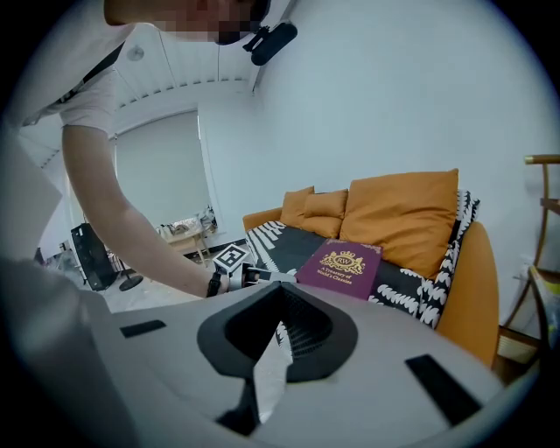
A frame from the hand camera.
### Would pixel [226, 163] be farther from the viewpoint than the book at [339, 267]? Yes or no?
yes

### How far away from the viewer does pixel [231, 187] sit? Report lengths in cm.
Around 242.0 cm.

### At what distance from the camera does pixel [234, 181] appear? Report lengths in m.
Pixel [234, 181] sits about 2.414 m away.

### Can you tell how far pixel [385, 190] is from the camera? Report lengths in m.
It's about 0.493 m away.

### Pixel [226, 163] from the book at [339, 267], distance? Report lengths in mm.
Straight line: 2610 mm.

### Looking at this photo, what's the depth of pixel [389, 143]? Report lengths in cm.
Close to 54.0 cm.

